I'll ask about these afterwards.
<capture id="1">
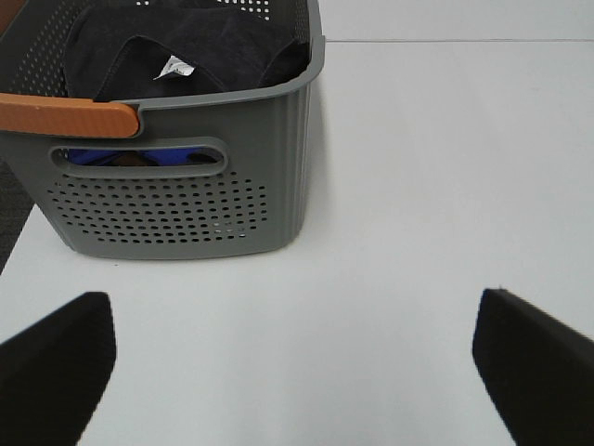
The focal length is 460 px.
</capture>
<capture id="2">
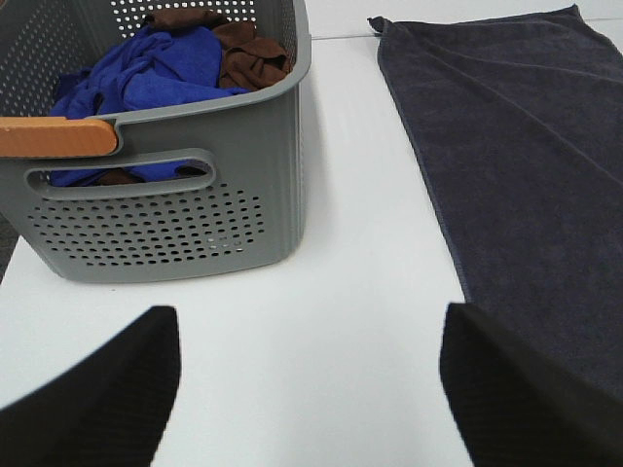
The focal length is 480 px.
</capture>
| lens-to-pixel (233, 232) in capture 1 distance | 39.0 centimetres. |
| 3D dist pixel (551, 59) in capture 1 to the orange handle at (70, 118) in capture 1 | 64.4 centimetres. |
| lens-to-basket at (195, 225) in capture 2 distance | 35.7 centimetres. |
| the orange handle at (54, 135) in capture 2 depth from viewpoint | 26.2 centimetres. |
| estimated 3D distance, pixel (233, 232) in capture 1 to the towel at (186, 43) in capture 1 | 22.1 centimetres. |
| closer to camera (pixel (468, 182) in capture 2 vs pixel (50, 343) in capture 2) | Pixel (50, 343) in capture 2. |
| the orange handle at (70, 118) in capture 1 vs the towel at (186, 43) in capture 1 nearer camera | The orange handle. |
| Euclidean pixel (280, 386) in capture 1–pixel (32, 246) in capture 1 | 26.4 centimetres. |
